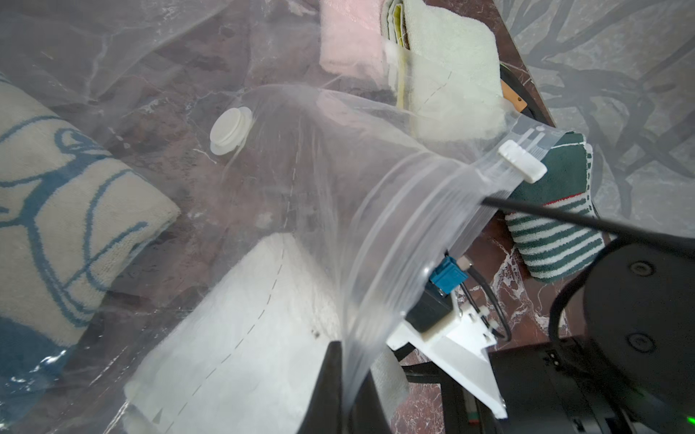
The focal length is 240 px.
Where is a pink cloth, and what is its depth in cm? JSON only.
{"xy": [351, 18], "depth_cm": 33.4}
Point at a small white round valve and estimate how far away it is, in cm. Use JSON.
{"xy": [230, 130], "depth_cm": 27.0}
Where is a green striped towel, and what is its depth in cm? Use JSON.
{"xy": [558, 247], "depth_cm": 33.6}
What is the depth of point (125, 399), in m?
0.20
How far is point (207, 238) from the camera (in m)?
0.24
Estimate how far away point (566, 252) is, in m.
0.34
